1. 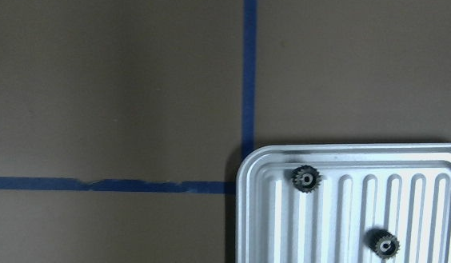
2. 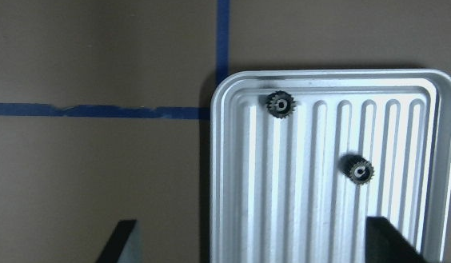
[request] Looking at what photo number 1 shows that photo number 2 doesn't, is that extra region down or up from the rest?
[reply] Up
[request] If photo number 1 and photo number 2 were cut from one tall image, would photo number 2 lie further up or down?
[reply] Down
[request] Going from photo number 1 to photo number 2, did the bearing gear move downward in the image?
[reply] No
